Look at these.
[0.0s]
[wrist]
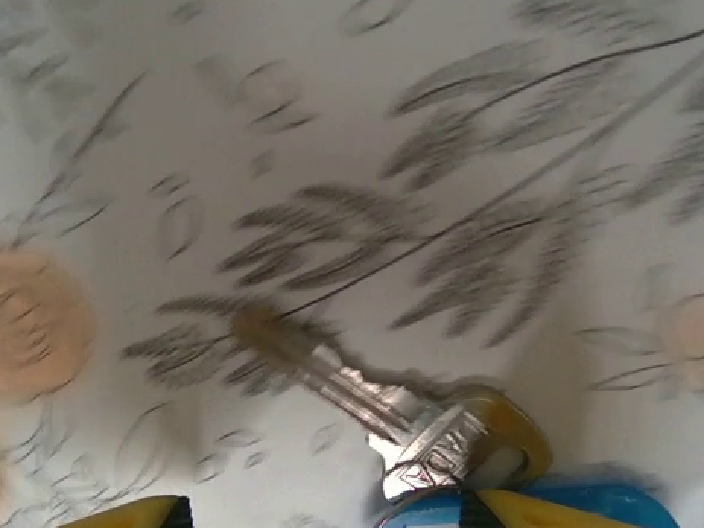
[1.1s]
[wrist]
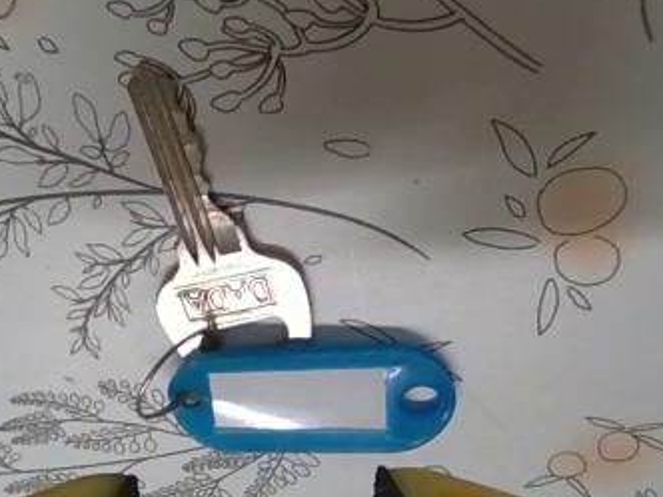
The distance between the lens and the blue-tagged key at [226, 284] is 129 mm.
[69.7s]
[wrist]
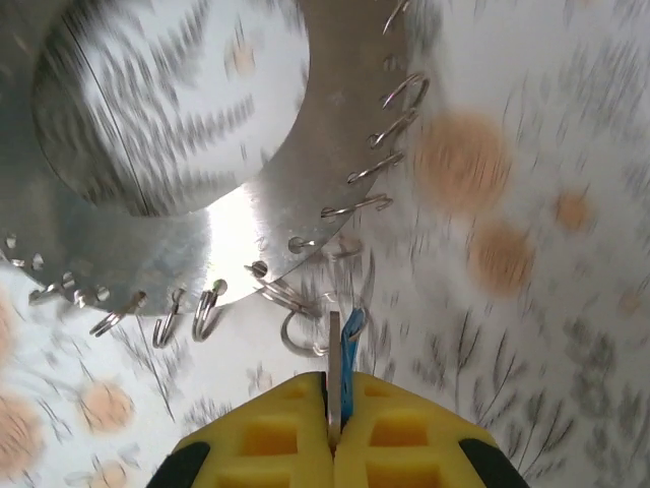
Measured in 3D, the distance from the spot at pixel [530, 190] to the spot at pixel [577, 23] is 71 mm.
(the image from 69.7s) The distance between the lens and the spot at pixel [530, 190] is 162 mm.
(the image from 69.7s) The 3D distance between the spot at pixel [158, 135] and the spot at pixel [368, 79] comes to 78 mm.
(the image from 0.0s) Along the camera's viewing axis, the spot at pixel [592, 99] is 75 mm out.
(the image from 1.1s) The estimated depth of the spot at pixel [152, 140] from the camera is 119 mm.
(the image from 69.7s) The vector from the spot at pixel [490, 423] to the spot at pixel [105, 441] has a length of 151 mm.
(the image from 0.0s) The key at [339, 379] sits 91 mm from the camera.
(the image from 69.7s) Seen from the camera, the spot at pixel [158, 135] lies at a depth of 141 mm.
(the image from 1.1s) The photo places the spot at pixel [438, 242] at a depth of 124 mm.
